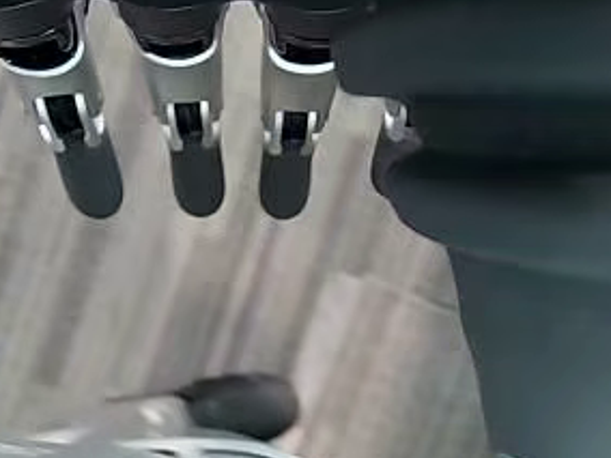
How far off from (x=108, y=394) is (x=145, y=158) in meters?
0.217

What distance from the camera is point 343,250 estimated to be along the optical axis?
0.603m

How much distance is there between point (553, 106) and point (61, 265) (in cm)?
57.1

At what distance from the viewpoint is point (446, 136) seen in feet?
0.210

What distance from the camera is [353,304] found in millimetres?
595

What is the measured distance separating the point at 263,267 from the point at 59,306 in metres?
0.187

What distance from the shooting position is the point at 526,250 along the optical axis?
0.059 metres

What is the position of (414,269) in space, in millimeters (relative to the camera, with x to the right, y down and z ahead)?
(99, 39, 606)

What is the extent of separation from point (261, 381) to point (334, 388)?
2.71 inches

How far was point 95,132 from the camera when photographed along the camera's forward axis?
6.59 inches

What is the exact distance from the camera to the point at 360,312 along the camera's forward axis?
0.594 m

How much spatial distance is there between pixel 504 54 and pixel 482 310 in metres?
0.026

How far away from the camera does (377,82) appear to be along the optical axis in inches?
2.65

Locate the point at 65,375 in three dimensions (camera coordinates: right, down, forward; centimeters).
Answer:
(-21.6, 13.0, 55.9)

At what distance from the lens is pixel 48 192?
58.5cm

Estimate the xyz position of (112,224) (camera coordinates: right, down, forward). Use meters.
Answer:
(-0.174, -0.003, 0.583)

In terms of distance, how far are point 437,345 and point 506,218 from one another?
55.6 centimetres

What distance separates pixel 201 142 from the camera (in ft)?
0.624
